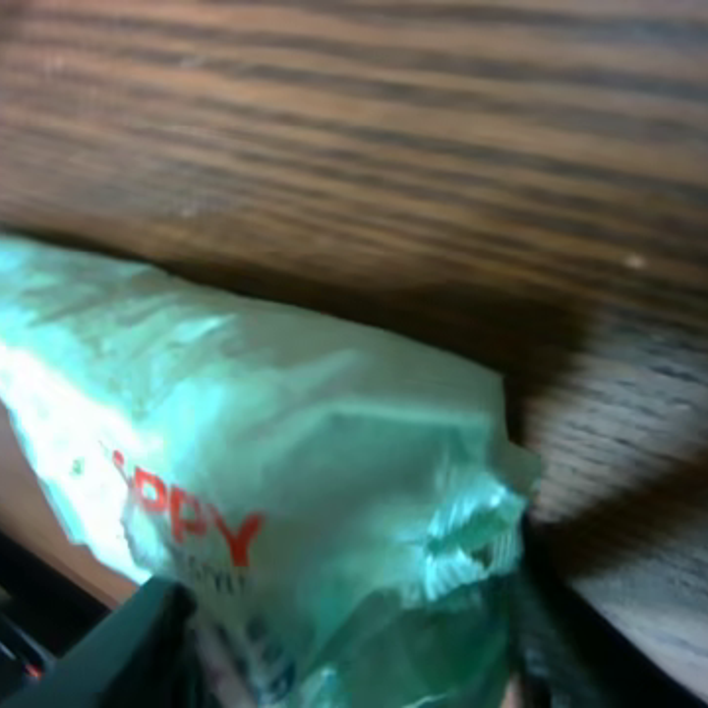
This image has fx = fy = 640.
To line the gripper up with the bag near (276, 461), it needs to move 11 millimeters left.
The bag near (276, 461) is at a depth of 69 millimeters.
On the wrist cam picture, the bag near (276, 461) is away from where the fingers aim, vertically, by 32 millimeters up.
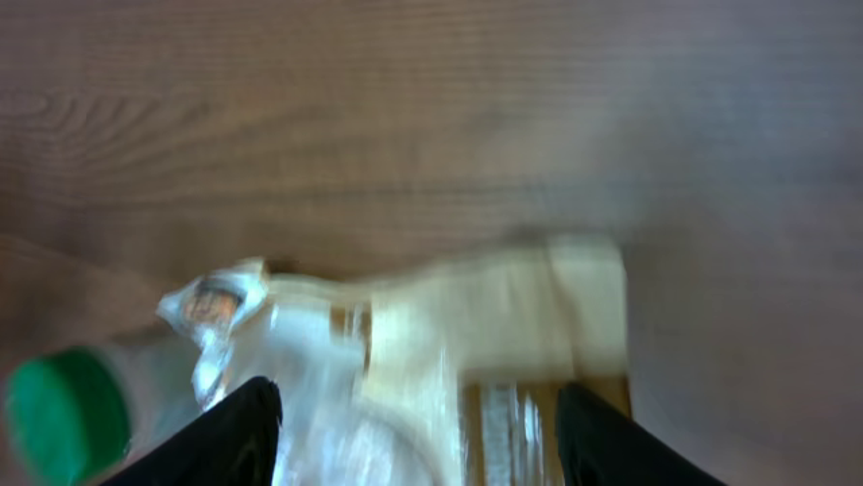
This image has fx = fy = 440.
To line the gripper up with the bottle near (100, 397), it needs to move 163 millimeters left.
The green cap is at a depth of 209 millimeters.
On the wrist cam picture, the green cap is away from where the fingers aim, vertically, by 92 millimeters down.
